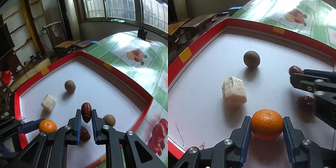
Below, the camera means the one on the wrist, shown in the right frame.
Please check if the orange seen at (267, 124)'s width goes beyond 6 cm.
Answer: no
